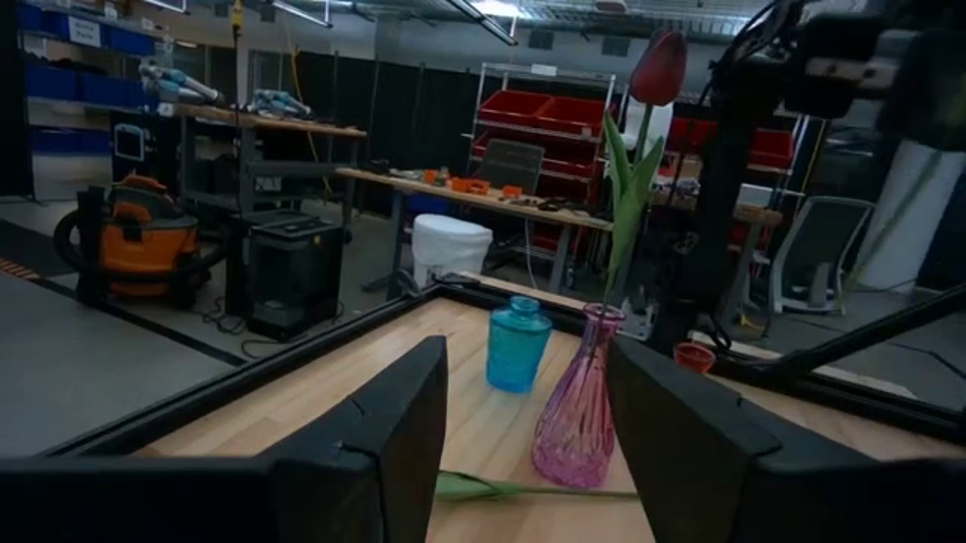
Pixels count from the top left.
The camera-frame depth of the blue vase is five hundred twenty millimetres.
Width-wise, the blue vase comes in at sixty-two millimetres.
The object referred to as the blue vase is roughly one hundred six millimetres long.
